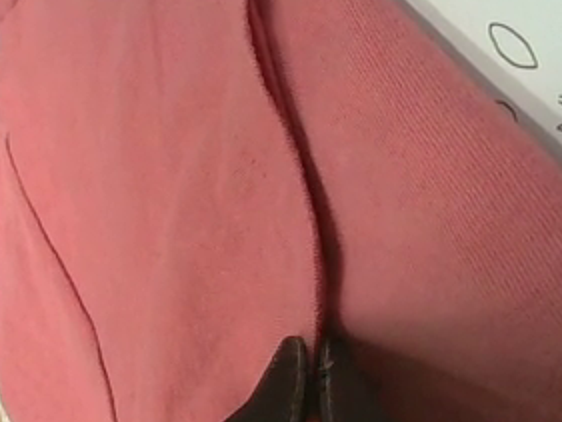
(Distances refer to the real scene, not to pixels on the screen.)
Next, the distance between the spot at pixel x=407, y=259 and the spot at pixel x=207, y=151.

around 0.070 meters

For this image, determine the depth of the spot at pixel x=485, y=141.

around 0.116 meters

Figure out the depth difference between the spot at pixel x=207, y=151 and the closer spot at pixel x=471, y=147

around 0.067 meters

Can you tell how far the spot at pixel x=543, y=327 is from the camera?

around 0.107 meters

